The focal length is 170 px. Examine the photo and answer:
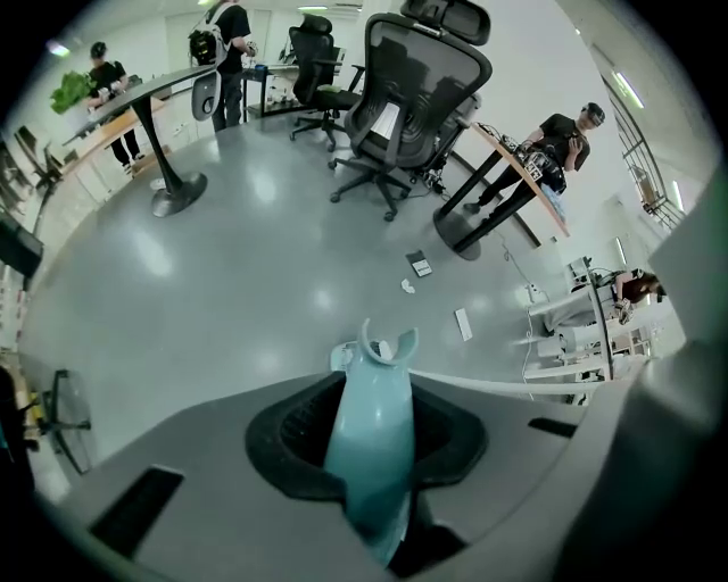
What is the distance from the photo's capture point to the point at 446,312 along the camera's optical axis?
3.553 ft

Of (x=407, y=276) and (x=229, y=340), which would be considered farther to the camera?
(x=407, y=276)

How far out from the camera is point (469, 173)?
2434mm

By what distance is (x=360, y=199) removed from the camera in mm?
1205

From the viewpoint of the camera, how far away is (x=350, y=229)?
42.22 inches

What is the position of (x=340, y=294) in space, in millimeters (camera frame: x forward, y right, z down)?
(891, -118, 25)

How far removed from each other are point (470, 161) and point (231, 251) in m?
3.766

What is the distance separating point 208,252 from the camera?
2.407ft

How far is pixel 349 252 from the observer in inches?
39.49

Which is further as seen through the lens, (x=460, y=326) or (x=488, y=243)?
(x=488, y=243)

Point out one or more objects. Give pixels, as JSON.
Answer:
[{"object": "round-based table", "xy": [173, 194]}]

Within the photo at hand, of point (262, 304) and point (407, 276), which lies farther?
point (407, 276)

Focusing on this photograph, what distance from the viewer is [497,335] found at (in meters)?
1.184

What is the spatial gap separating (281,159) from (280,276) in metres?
1.077

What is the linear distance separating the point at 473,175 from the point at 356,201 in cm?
99.2

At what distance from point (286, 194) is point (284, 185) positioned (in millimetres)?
101

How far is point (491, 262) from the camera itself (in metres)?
1.531

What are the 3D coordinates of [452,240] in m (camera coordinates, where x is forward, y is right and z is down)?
(1.390, 0.782, -0.440)
